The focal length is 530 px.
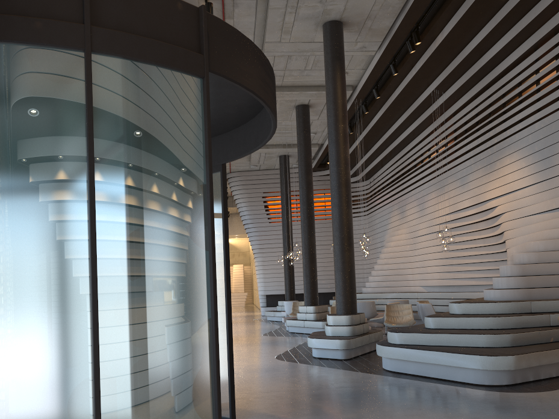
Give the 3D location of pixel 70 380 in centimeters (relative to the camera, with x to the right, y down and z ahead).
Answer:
(-92, 75, 226)

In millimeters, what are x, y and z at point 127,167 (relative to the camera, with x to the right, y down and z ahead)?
(-717, -196, 2524)

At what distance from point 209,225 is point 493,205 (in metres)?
9.58

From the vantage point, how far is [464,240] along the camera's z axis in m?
12.8

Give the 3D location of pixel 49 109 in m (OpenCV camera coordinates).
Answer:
(-1.02, -0.44, 2.41)

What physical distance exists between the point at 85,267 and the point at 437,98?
12051 millimetres

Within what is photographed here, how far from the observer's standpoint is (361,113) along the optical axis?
15.5 m

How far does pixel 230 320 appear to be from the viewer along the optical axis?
193 inches

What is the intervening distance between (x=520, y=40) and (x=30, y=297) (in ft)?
32.0

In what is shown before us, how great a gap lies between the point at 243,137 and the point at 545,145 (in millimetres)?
6534

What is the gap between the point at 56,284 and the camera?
7.54 feet

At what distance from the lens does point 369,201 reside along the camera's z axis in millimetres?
21634

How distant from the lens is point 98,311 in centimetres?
235

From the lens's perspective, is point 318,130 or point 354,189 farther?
point 354,189

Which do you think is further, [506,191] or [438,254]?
[438,254]

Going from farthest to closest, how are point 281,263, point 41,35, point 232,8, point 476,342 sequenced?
1. point 281,263
2. point 232,8
3. point 476,342
4. point 41,35

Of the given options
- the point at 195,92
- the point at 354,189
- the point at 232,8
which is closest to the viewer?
the point at 195,92

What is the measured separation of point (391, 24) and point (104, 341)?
9.28 meters

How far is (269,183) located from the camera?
73.9 feet

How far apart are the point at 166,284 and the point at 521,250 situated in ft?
25.7

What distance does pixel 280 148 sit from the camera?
735 inches

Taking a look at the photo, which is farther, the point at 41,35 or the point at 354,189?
the point at 354,189

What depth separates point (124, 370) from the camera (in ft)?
7.77
